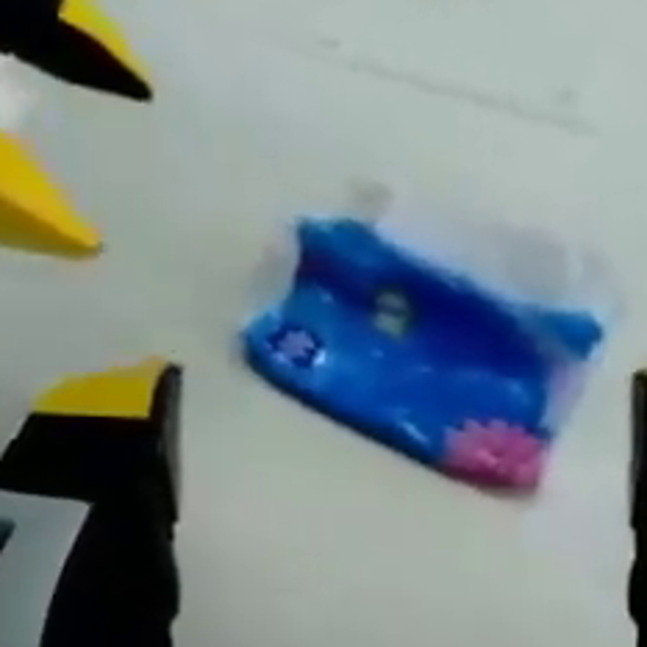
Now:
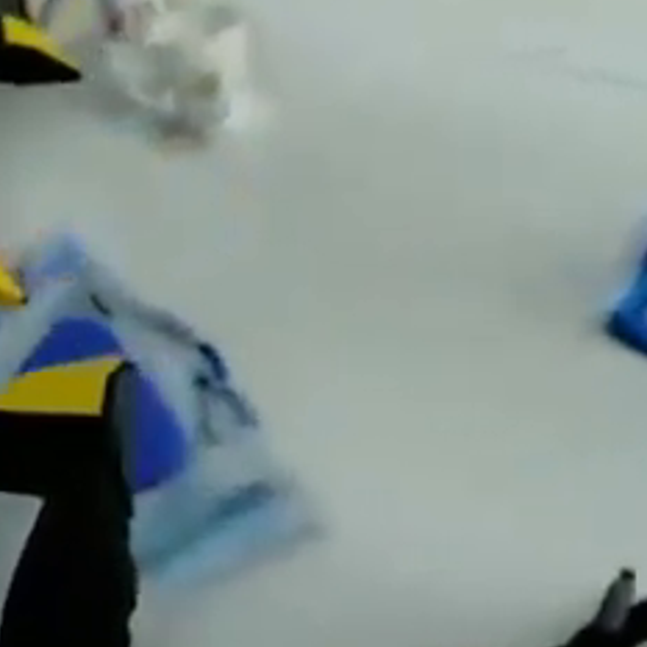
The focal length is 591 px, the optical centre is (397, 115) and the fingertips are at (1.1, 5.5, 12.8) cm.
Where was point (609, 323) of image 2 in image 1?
[244, 348]
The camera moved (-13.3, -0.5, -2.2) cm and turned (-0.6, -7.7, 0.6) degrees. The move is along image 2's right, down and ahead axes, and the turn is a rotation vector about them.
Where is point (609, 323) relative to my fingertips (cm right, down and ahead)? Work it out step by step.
Same point in image 1: (244, 348)
Lens distortion: too large to triangulate
Estimated depth ≈ 26.2 cm
Right of the camera ≈ 10.3 cm
Down from the camera ≈ 10.2 cm
Offset = (right, down, depth) − fingertips = (10.3, 10.2, 26.2) − (1.1, 5.5, 12.8) = (9.2, 4.7, 13.4) cm
If I closed now, would that point be between the fingertips? no
